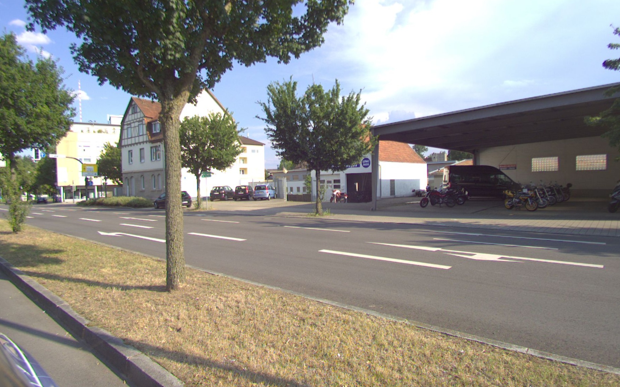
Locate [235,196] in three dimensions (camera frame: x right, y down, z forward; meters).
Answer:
(-7.55, 0.31, 35.55)

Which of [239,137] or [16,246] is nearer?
[16,246]

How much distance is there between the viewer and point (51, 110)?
1165cm

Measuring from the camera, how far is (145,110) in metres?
39.4

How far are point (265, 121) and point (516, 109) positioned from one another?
12399 mm

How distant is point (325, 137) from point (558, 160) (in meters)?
24.7

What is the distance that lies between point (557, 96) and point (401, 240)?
1071 centimetres

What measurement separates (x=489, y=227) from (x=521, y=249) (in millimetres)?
4845

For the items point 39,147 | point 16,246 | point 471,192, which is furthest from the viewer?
point 471,192

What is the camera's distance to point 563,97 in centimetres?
1488

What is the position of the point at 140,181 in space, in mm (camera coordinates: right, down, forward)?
(-19255, -1340, 39846)

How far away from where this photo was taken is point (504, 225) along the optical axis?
13109 millimetres

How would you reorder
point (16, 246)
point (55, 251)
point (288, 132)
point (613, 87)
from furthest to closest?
point (288, 132), point (613, 87), point (16, 246), point (55, 251)

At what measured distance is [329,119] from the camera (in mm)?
17306

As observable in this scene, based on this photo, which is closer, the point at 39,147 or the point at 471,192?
the point at 39,147

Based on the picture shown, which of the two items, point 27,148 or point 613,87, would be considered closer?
point 27,148

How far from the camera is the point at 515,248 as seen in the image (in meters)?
8.52

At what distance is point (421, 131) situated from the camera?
22642 millimetres

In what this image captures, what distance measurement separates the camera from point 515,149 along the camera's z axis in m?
33.5

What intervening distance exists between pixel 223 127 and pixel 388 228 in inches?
656

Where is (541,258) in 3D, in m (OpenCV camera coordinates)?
(4.69, 1.28, 7.23)

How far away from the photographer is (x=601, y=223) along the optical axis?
12847 mm

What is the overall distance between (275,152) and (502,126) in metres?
12.9
